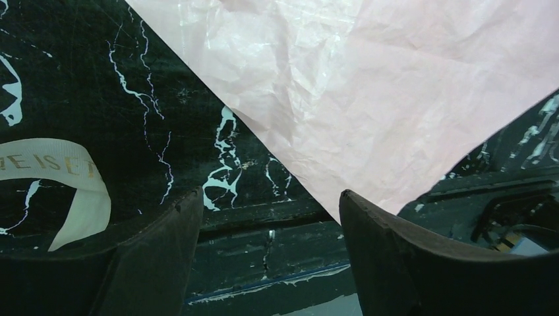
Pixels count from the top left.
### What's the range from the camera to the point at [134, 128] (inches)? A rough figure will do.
6 inches

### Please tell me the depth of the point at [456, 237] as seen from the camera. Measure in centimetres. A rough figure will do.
37 centimetres

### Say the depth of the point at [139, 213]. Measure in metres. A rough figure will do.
0.19 metres

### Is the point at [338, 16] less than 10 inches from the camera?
yes

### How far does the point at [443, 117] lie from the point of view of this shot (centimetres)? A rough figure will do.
24 centimetres

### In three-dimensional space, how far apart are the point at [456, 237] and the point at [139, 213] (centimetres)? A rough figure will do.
38 centimetres

